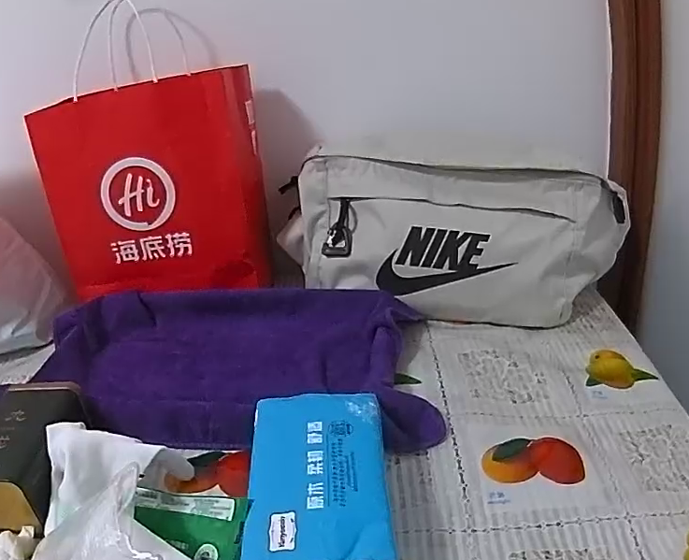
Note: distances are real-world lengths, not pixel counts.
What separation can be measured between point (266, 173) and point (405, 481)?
0.449 meters

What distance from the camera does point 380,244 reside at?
23.44 inches

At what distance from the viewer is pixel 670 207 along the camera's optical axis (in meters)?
0.669

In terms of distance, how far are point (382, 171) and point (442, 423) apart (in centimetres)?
28.1

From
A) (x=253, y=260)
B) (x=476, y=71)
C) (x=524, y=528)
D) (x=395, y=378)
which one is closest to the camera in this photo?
(x=524, y=528)

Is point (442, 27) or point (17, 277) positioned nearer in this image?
point (17, 277)

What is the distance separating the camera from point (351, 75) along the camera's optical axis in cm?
68.4

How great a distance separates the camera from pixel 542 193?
584 mm

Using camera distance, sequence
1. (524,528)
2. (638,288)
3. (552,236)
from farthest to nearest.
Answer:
(638,288)
(552,236)
(524,528)

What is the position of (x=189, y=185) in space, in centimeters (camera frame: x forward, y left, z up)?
(58.6, 15.8, 10.3)

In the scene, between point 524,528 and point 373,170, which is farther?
point 373,170

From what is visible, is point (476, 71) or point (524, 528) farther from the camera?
point (476, 71)

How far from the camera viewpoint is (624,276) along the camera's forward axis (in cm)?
76.0

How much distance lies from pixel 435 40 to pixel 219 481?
56.7 centimetres

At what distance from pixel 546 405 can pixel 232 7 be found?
0.557 meters

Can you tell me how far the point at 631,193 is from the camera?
2.364 feet

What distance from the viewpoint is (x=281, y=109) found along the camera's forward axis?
2.271 feet

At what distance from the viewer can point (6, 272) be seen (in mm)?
571

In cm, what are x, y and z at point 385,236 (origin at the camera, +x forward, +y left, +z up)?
(59.4, -4.2, 4.5)

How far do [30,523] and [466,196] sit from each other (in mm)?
502

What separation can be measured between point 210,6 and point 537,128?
433 millimetres

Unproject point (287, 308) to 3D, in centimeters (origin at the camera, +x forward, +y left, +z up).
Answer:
(61.5, 6.1, -3.1)

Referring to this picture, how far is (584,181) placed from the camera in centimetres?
58.5
